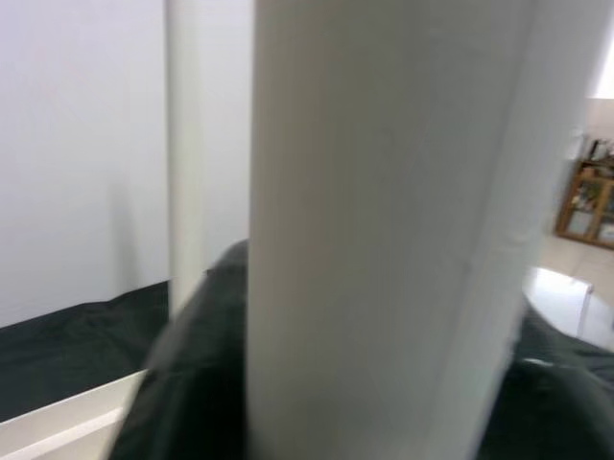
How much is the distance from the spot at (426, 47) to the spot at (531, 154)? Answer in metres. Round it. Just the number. 0.02
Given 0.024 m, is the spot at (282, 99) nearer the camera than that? no
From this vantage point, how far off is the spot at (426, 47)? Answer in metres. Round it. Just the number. 0.05
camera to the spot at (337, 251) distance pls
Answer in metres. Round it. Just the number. 0.06
